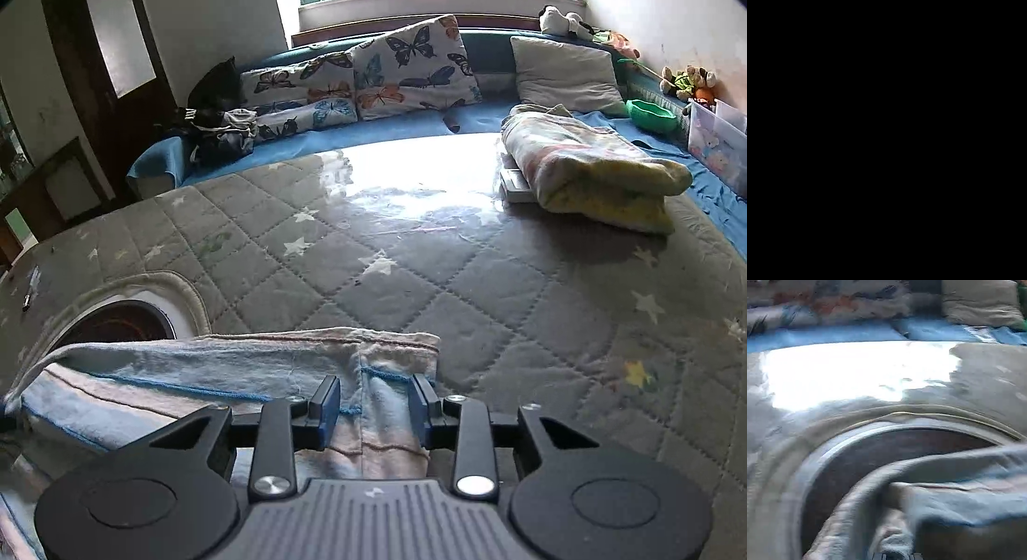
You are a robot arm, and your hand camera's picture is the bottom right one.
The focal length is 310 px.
* **deeper of the point at (824, 416) and the point at (901, 303):** the point at (901, 303)
* **nearer the camera, the point at (928, 292) or the point at (946, 437):** the point at (946, 437)
* **the point at (944, 311) behind the point at (821, 317) (depth):** 0.34 m
* **camera-to-point at (996, 295) distance:** 1.92 m
